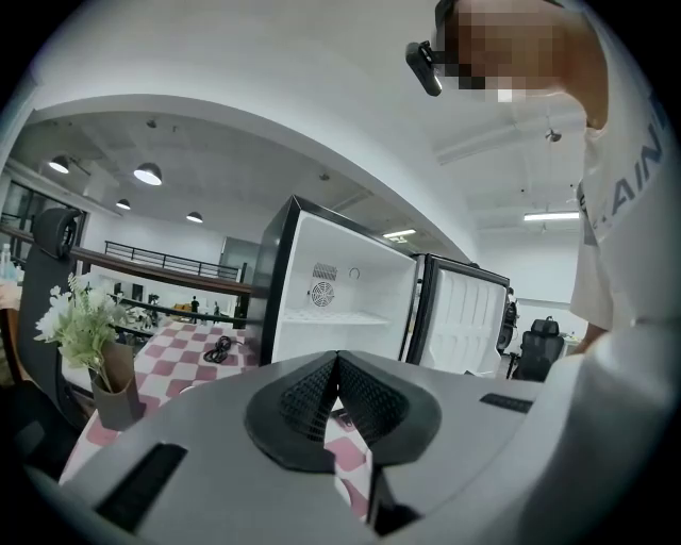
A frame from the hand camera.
Question: What depth would a depth sensor at the camera report for point (428, 320) (inches)?
Answer: 16.1 inches

Question: Work out how far point (301, 340) is from the camera's viewpoint. Answer in inches.
Answer: 19.4 inches

Question: Point (226, 162) — depth (inches)?
Answer: 88.9 inches

Question: Is point (321, 290) or is point (231, 166) the farther one from the camera?
Answer: point (231, 166)

Question: Depth of point (396, 249) from the viewer (inches)?
Answer: 15.7 inches

